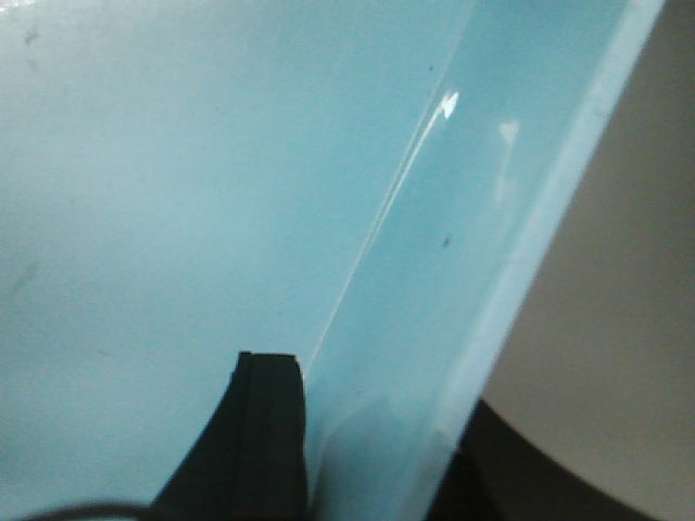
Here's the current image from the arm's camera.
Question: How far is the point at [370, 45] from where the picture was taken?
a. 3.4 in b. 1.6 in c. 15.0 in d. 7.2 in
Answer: d

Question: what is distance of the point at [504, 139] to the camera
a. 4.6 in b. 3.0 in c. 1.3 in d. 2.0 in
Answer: a

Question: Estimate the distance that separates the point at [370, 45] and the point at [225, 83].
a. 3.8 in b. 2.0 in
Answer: b

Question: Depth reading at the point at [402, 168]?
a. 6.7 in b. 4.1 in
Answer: a

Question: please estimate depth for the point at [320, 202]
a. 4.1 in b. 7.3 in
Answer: b

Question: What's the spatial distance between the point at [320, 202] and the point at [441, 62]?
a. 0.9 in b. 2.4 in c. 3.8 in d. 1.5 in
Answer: b

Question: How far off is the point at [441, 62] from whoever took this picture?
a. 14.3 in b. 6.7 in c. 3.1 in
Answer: b

